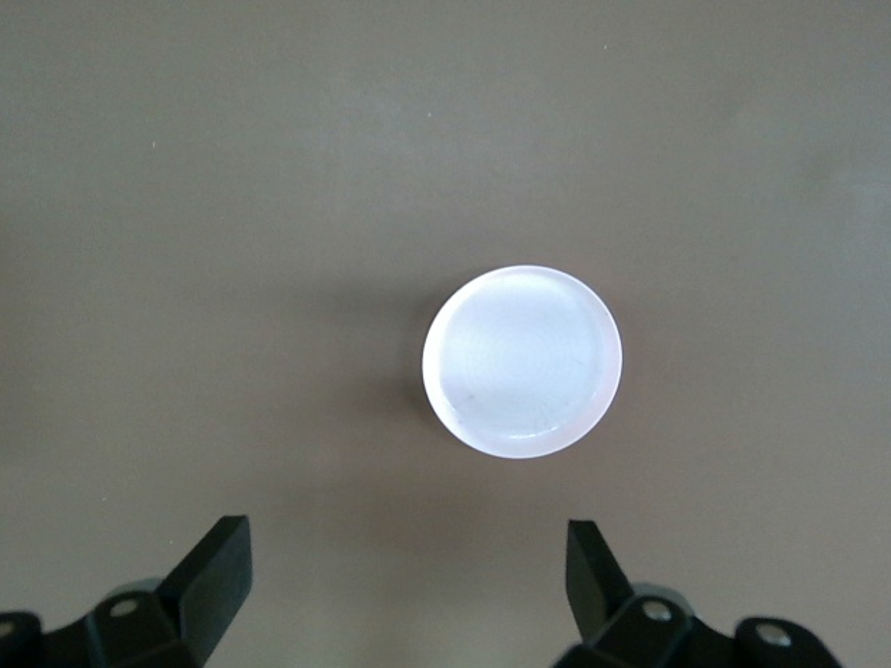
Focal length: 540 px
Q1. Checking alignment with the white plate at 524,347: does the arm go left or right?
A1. right

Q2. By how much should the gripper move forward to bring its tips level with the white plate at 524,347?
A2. 13.4 in

